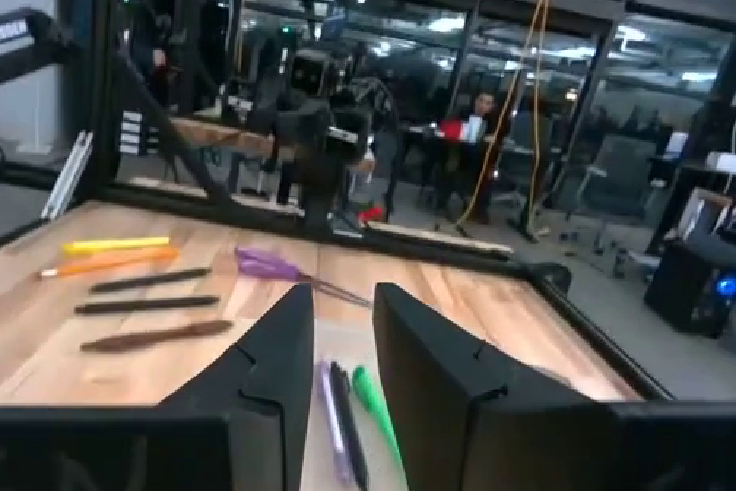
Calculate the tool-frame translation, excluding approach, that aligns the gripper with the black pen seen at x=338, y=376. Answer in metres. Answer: 0.014 m right and 0.207 m down.
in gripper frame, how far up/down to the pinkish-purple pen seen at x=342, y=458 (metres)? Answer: 0.206 m down.
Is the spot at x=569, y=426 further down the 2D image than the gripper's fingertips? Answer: Yes.
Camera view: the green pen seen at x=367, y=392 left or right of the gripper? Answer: Right.
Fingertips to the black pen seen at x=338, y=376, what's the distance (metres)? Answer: Around 0.323 m.
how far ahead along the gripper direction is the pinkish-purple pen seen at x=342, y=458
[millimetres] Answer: Around 156 mm.
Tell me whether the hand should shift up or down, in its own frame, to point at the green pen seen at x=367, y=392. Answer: Down.
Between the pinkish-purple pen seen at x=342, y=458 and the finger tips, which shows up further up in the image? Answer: The finger tips.
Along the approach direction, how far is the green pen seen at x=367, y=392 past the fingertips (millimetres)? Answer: Around 224 mm.
